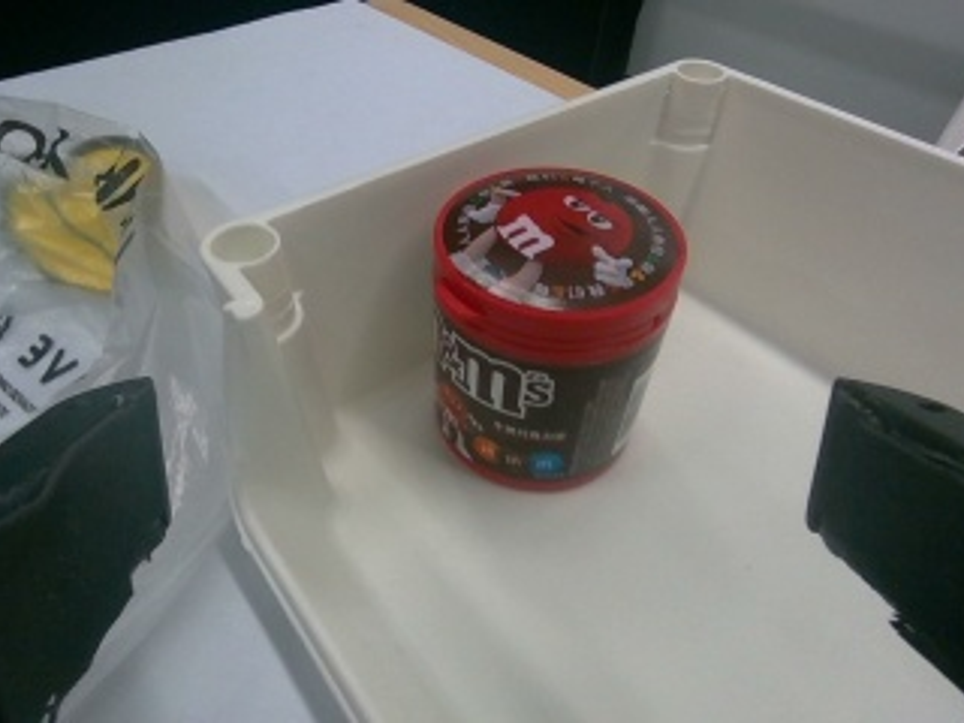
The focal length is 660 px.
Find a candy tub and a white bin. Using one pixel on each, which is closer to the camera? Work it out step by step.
Candy tub: pixel (552, 323), depth ≈ 14.8 cm
White bin: pixel (757, 604), depth ≈ 17.5 cm
Compare the depths: 14.8 < 17.5
Closer: candy tub
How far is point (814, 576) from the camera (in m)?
0.180
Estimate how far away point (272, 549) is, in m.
0.159
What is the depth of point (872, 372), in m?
0.218
